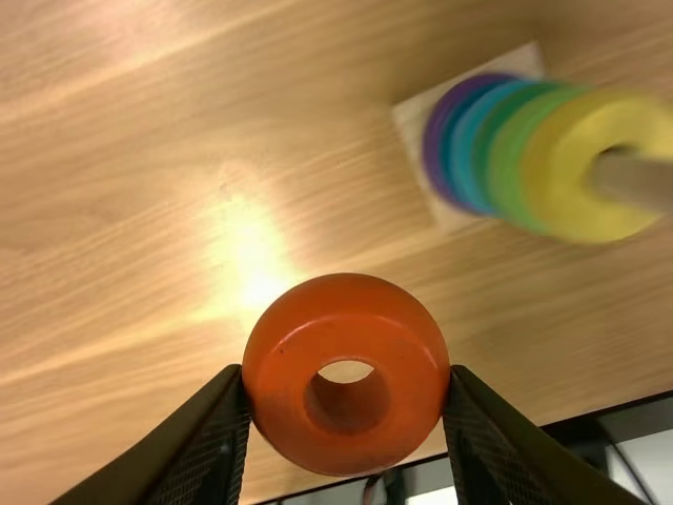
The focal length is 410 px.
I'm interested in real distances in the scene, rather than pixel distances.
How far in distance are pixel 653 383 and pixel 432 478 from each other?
0.631ft

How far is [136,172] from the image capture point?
261 mm

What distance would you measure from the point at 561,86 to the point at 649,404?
0.304m

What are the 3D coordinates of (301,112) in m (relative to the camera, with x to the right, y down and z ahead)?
(-0.023, -0.084, 0.251)

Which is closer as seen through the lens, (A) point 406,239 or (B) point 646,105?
(B) point 646,105

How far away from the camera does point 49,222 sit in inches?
10.62

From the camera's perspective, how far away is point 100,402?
1.034 feet

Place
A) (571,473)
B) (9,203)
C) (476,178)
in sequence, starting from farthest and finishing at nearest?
1. (9,203)
2. (476,178)
3. (571,473)

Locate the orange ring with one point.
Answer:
(347, 331)

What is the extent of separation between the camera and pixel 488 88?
0.624 ft

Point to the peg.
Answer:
[636,182]

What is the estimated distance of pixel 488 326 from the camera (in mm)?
299

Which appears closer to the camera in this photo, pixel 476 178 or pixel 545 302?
pixel 476 178

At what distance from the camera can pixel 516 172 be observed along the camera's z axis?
0.143 m

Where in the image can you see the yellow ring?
(557, 174)

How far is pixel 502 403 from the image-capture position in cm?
7.1

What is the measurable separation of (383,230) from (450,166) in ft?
0.275

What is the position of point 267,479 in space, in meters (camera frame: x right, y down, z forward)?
(-0.061, 0.192, 0.343)

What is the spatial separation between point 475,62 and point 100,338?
0.315m

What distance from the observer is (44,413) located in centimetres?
31.7
